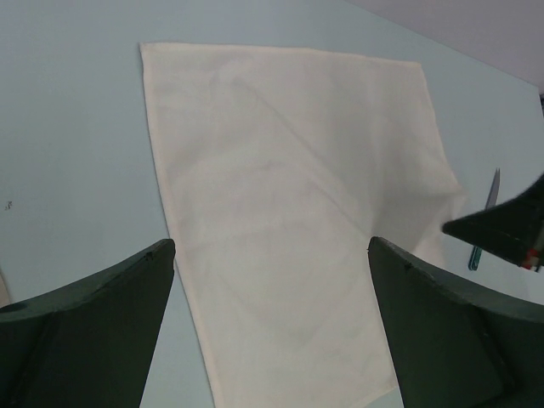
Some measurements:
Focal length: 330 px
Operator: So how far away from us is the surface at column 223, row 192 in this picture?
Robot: Approximately 15.0 inches.
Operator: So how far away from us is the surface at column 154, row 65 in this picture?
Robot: Approximately 14.6 inches.
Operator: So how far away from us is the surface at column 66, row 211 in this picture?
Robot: Approximately 12.1 inches.
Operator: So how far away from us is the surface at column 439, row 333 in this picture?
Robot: Approximately 3.4 inches.
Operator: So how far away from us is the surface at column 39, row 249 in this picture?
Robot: Approximately 11.5 inches.
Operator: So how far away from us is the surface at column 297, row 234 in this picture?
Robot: Approximately 16.4 inches.
